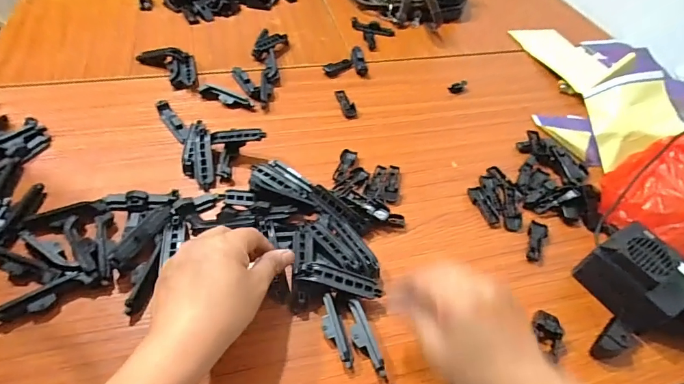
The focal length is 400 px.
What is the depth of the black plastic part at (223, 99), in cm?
51.1
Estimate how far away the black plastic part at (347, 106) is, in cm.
52.7
